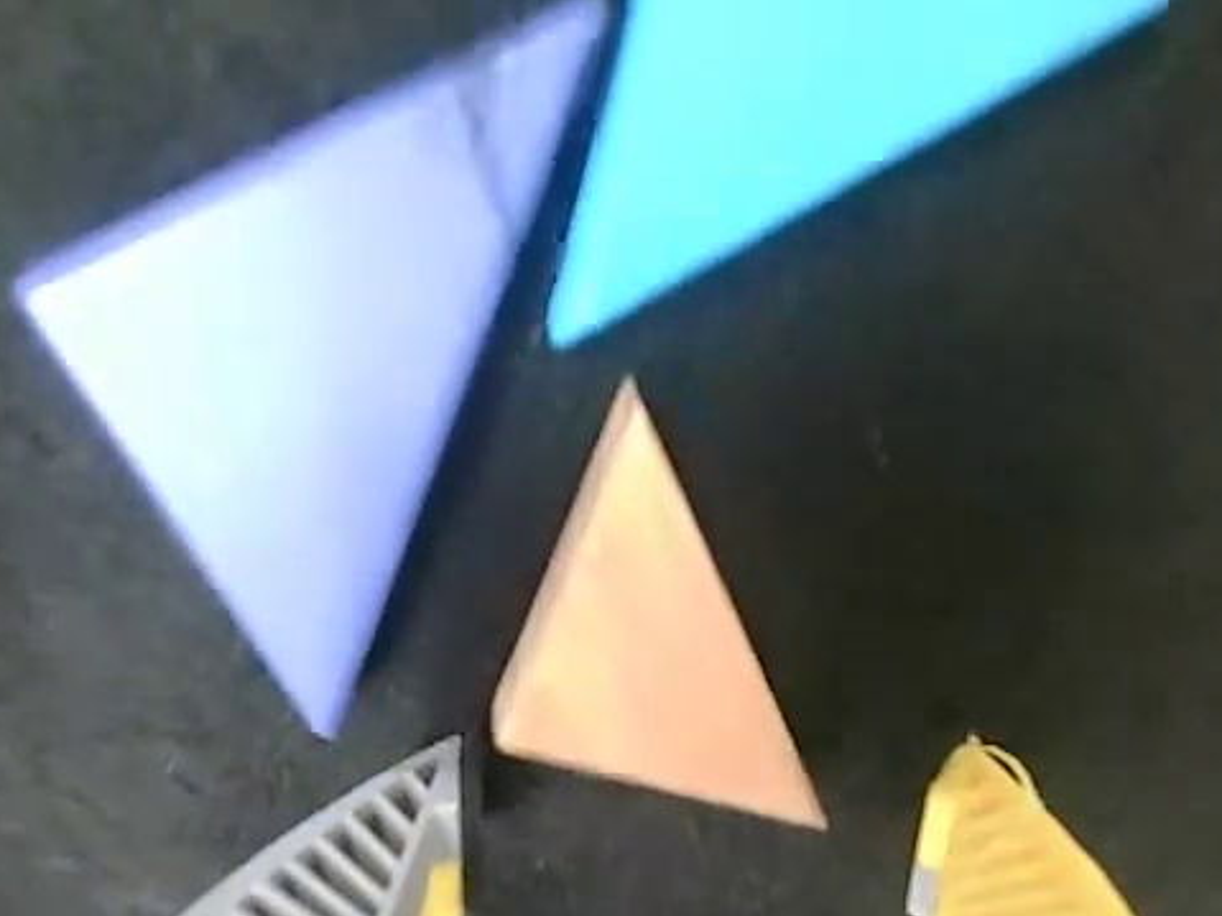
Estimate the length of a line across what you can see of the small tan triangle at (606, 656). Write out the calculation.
Physical size ~ 2.5 cm
Endpoints: (491, 707), (729, 602)
Size in pixels = sqrt((729 - 491)**2 + (707 - 602)**2) = 260 px
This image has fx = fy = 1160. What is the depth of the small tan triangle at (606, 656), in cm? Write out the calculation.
Depth = focal length * physical size / size in pixels = 1160 * 2.5 / 260 = 11.2 cm
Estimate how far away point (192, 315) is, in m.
0.09
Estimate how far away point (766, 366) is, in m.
0.10
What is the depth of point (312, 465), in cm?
9.1
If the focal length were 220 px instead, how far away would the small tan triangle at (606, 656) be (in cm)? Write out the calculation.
Depth = focal length * physical size / size in pixels = 220 * 2.5 / 260 = 2.1 cm
